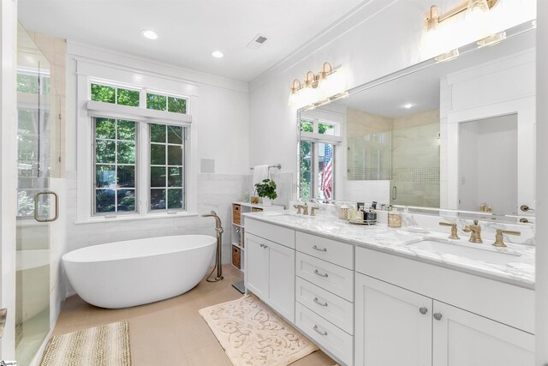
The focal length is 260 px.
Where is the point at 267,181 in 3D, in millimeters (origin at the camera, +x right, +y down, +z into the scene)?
(-80, -21, 3232)

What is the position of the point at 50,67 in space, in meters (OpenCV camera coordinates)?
(-1.87, -0.96, 2.17)

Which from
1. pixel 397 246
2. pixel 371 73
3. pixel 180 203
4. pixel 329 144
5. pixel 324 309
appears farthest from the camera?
pixel 180 203

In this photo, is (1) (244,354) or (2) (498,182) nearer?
(2) (498,182)

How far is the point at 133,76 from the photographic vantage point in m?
3.17

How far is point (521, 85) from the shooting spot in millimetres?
1380

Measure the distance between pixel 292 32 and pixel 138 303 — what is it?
10.0 feet

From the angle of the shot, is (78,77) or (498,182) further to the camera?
(78,77)

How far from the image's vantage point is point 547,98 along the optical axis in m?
0.42

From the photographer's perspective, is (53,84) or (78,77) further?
(78,77)

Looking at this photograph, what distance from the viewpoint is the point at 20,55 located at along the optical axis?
4.78 ft

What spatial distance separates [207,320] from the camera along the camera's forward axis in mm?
2287

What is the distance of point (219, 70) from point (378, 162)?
250 cm

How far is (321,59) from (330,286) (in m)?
2.16

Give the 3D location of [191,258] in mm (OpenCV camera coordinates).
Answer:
(-868, 791, 2736)

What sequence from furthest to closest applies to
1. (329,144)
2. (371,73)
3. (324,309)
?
(329,144) > (371,73) > (324,309)

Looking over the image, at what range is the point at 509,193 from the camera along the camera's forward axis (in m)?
1.44

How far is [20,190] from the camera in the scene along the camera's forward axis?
1535mm

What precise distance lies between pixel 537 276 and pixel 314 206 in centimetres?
232

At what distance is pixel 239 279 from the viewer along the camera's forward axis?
327 cm

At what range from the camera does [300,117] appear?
2912 millimetres

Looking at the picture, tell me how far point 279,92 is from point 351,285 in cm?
251

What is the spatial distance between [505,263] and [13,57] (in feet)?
6.91
